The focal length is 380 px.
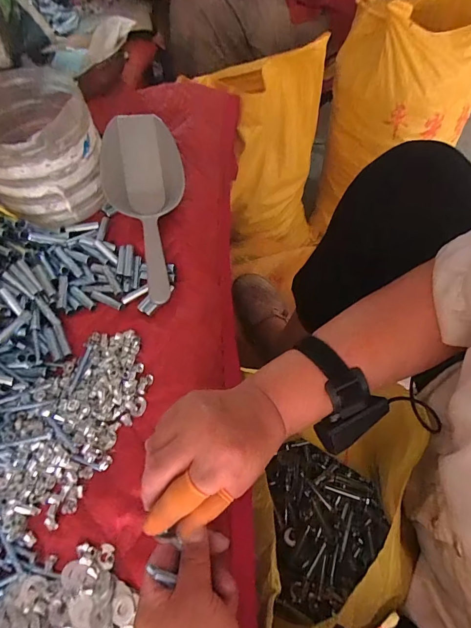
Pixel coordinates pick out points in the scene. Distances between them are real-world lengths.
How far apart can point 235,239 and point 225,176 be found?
0.260 meters

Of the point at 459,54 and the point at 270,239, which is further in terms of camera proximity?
the point at 270,239

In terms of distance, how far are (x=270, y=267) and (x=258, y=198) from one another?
15.3 cm

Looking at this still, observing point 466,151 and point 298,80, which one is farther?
point 466,151

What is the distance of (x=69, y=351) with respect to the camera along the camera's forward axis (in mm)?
444

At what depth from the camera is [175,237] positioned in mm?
496

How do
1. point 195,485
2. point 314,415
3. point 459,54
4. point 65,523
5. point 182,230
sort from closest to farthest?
point 195,485
point 314,415
point 65,523
point 182,230
point 459,54

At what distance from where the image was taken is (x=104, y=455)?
392 millimetres

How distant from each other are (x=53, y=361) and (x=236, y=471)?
280 millimetres

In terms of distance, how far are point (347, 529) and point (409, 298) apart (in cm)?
33.2

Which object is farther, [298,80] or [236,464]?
[298,80]

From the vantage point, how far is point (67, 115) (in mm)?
429

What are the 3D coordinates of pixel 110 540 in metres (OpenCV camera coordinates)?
(-0.119, 0.216, 0.358)

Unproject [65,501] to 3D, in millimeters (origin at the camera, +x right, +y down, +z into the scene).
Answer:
(-168, 185, 370)

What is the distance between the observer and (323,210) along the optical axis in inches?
39.20

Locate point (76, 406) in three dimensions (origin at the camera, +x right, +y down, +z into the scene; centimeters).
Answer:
(-17.2, 10.0, 40.7)

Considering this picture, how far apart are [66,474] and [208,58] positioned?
34.99 inches

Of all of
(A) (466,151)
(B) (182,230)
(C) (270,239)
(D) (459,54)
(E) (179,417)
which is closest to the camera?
(E) (179,417)

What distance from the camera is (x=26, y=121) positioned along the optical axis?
524mm

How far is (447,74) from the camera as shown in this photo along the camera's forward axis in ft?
2.216

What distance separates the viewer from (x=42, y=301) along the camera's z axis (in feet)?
1.556

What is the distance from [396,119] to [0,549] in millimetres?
892

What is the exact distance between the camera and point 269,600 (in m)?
0.335
